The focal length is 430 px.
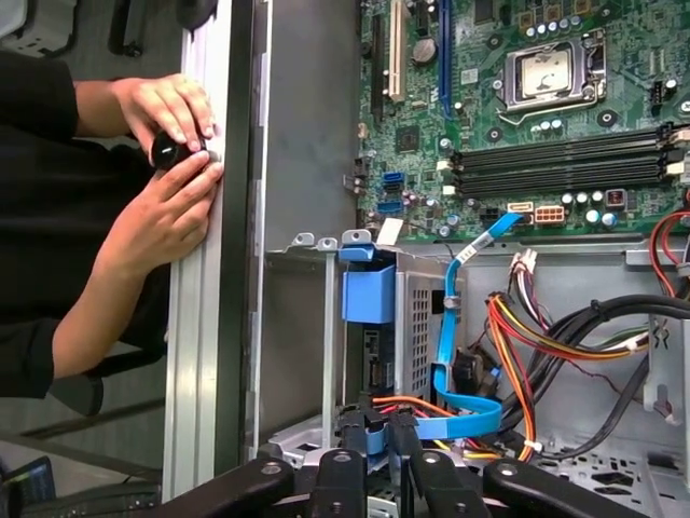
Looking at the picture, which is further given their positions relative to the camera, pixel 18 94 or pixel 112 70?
pixel 112 70

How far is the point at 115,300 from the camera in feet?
1.781

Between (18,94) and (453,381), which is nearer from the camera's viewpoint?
(453,381)

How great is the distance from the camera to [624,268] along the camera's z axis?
0.963 ft

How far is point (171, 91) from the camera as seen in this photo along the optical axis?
0.486 meters

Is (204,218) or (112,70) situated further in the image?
(112,70)

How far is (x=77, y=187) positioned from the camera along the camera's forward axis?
0.660 meters

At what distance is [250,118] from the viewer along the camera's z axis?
0.251 metres

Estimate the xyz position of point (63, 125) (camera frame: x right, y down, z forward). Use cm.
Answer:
(-40.7, -20.0, 61.0)

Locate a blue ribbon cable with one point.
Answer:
[447,325]

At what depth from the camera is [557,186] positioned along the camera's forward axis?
303mm

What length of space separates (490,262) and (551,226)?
0.053 m

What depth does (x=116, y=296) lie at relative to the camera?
53.6 centimetres

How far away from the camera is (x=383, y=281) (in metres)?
0.220

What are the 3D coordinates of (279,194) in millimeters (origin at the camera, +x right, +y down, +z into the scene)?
(-45, -48, 295)

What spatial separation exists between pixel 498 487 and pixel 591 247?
0.254 metres

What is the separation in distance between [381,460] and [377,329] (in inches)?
3.03

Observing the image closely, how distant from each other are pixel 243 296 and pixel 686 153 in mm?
281
